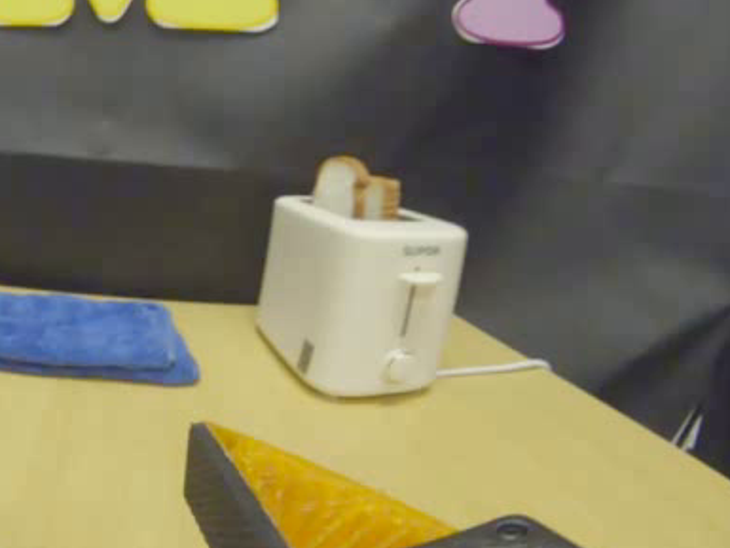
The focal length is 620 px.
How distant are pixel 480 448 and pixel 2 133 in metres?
0.607

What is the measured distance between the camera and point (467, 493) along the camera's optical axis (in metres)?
0.411

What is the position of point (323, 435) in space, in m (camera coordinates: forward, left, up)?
(0.467, 0.022, -0.135)

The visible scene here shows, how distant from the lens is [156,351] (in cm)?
51.9

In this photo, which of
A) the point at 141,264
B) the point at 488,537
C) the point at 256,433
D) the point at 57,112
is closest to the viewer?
the point at 488,537

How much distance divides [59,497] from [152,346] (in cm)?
24.1

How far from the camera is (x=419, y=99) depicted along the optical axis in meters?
0.697

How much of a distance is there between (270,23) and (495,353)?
486 millimetres

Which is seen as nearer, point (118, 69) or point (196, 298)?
point (118, 69)

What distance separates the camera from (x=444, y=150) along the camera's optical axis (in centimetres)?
72.9

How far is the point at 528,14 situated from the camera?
2.241 ft

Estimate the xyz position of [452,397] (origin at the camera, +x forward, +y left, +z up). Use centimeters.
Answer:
(58.9, -9.2, -12.7)

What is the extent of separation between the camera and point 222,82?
64.0 centimetres

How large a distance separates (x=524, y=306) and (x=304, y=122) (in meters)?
0.395

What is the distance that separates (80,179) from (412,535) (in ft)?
2.088

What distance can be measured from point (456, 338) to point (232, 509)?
66.0 cm

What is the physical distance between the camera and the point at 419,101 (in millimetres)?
698

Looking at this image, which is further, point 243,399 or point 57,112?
point 57,112

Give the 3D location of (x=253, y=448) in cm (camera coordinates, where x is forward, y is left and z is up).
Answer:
(14.0, 2.3, -4.5)

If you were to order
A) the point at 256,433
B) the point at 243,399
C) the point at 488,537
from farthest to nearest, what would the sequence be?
the point at 243,399
the point at 256,433
the point at 488,537

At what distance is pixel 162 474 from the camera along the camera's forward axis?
0.362 m

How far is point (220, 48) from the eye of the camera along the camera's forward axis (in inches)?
24.76

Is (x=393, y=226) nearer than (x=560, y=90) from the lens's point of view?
Yes
